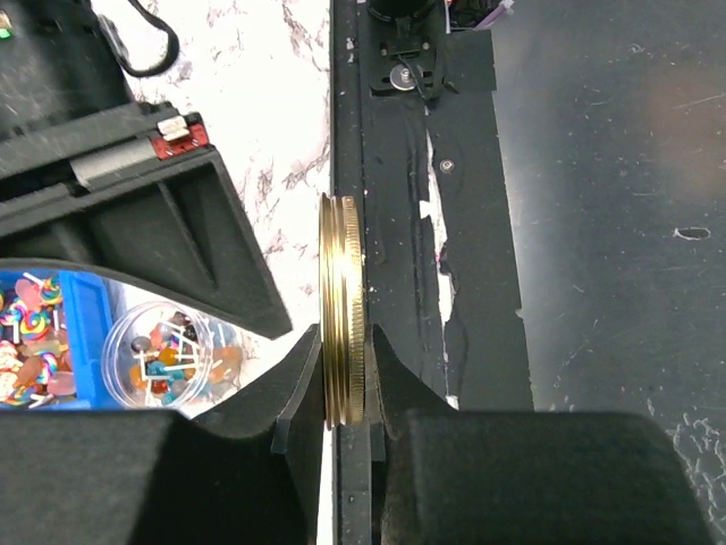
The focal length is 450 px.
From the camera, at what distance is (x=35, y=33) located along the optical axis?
0.15 meters

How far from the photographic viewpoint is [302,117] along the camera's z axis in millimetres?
423

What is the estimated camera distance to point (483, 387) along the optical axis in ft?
1.11

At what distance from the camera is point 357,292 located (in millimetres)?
129

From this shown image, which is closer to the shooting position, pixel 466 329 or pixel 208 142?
pixel 208 142

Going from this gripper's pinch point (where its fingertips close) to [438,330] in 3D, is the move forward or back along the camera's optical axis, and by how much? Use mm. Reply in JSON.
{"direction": "forward", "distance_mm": 207}

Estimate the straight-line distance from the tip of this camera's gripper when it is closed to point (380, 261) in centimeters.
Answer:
23.2

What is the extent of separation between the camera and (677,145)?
359 millimetres

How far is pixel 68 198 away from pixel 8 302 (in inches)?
12.07

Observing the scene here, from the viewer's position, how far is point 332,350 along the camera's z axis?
0.413 feet

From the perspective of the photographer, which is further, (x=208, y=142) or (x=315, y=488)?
(x=208, y=142)

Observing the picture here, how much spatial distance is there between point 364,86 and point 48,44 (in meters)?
0.31

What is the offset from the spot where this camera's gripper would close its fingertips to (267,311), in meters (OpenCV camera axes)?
(-0.036, -0.004, 0.043)

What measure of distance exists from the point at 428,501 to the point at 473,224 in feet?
1.16

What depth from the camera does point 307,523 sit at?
0.09m

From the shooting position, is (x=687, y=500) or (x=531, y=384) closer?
(x=687, y=500)

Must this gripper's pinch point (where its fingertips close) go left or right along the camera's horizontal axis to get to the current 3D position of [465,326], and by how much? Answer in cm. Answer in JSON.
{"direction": "right", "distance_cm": 8.5}

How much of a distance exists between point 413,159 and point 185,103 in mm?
243

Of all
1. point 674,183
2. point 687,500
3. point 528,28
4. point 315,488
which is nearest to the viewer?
point 687,500

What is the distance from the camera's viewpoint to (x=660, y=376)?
32.1 cm

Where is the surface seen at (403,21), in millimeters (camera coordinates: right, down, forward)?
(34, -241, 414)

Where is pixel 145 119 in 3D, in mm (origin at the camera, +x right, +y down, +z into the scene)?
(-77, -55, 154)

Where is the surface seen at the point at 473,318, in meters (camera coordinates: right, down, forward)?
(0.084, 0.032, 0.351)

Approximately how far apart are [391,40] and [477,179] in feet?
0.54

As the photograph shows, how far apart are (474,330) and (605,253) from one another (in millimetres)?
119

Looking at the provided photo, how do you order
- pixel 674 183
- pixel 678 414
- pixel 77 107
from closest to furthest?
1. pixel 77 107
2. pixel 678 414
3. pixel 674 183

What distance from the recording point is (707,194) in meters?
0.35
